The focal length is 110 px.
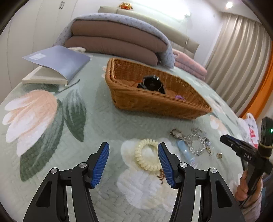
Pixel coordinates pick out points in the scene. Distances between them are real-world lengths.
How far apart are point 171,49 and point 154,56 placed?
0.562ft

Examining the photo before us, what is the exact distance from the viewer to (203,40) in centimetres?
143.0

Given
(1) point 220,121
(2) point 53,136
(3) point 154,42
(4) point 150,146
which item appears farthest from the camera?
(3) point 154,42

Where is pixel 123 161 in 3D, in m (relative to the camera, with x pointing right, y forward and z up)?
(-0.015, 0.136, -0.062)

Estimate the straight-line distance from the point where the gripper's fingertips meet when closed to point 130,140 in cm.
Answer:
3.7

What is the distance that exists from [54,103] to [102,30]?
527 millimetres

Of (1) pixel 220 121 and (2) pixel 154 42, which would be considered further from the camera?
(2) pixel 154 42

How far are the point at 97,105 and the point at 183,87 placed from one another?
0.302 metres

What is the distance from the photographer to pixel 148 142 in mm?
167

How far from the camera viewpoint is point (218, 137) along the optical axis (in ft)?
0.876

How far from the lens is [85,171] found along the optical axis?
2.65 inches

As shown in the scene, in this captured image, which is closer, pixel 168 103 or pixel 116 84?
pixel 116 84

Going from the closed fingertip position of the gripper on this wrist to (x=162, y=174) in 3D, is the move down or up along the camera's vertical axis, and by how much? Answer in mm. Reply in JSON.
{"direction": "down", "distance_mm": 51}

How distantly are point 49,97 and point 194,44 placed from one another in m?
2.258

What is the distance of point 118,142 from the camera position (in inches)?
6.18

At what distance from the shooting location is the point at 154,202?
0.102m

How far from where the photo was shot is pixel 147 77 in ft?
0.779

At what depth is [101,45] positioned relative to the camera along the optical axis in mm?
482

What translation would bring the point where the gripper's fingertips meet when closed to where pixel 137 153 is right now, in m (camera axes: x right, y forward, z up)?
(0.005, 0.018, -0.019)

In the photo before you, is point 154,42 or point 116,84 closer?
point 116,84

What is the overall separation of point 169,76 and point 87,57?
1.121 ft

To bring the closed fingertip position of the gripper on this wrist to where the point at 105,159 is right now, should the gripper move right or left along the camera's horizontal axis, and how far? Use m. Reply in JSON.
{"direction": "left", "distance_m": 0.030}

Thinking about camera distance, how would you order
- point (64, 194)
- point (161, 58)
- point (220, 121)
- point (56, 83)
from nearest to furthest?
point (64, 194)
point (56, 83)
point (220, 121)
point (161, 58)

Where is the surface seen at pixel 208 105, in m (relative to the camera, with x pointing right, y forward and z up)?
(0.216, 0.251, 0.034)

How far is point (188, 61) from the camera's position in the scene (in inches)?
43.80

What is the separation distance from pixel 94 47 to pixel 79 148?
0.580m

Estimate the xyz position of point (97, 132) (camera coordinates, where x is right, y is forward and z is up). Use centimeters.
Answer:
(-5.8, 15.6, -2.5)
